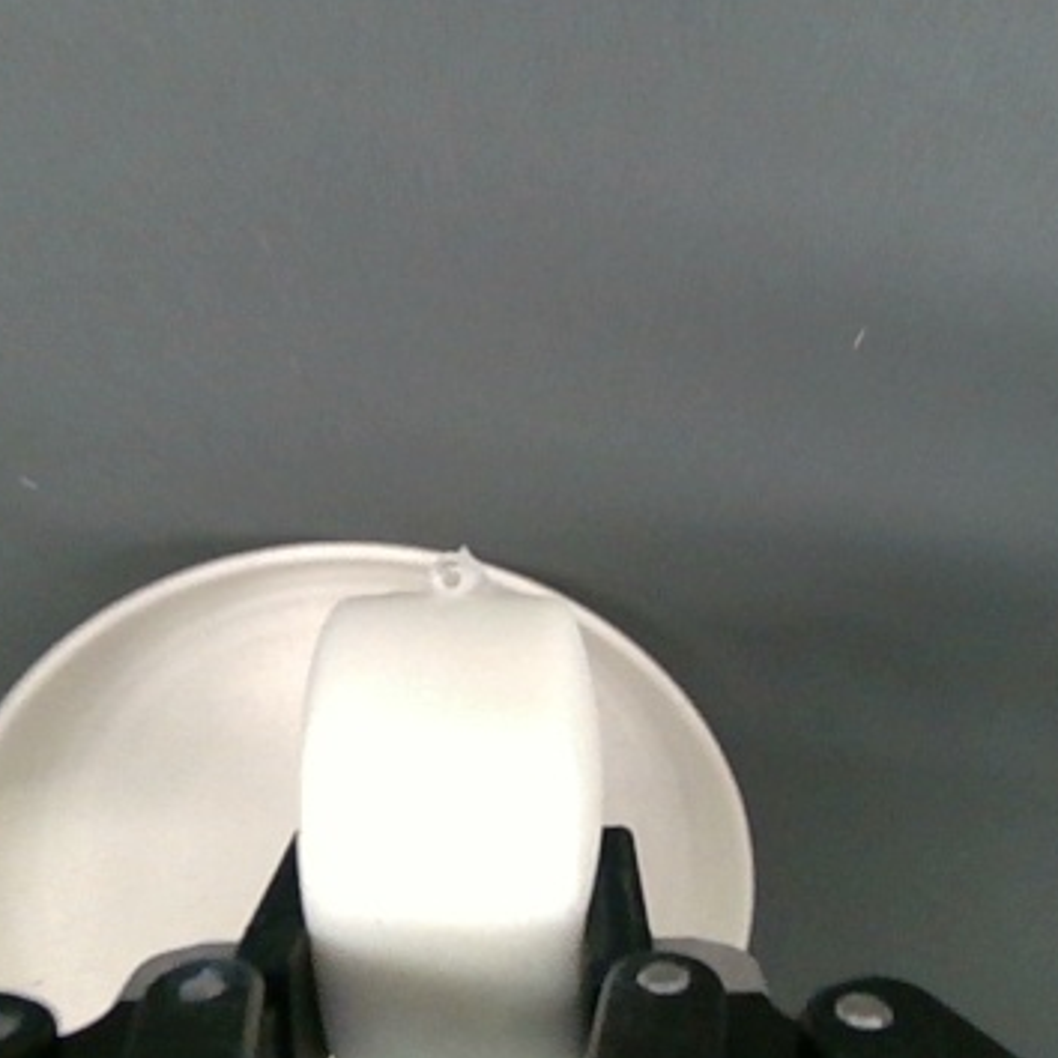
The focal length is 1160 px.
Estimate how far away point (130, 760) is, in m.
0.299
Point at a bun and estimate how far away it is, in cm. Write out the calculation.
Pixel: (449, 826)
Edges: (297, 839), (599, 839)
Size in the image = 599 - 297 = 302 px
Actual size ~ 3.5 cm
Depth = focal length * actual size / size in the image = 1160 * 3.5 / 302 = 13.4 cm
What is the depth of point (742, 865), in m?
0.293
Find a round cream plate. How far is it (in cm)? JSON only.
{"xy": [109, 793], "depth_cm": 30.1}
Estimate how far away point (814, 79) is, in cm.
27.2
